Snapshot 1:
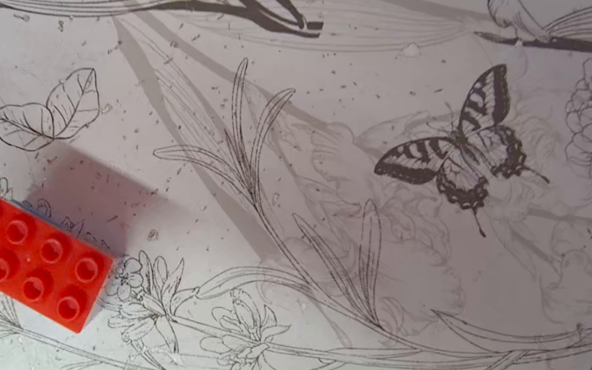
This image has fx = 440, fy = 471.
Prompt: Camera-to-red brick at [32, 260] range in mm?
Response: 156 millimeters.

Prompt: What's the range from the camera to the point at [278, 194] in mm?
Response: 249 millimeters.

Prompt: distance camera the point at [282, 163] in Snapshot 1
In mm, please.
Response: 252 millimeters.

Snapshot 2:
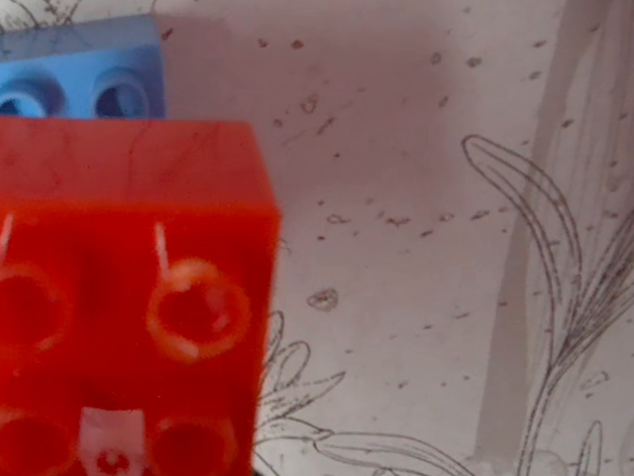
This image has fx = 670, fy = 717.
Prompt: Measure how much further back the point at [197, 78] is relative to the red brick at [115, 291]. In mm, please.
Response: 60 millimeters.

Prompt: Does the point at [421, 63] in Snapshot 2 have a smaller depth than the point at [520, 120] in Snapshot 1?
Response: Yes.

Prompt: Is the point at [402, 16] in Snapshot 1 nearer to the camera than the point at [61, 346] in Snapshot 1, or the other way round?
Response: The point at [61, 346] in Snapshot 1.

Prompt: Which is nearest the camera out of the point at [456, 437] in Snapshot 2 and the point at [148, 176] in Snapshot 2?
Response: The point at [148, 176] in Snapshot 2.

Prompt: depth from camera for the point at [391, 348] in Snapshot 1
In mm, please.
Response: 256 millimeters.

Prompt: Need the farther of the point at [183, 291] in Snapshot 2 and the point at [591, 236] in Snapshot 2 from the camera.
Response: The point at [591, 236] in Snapshot 2.

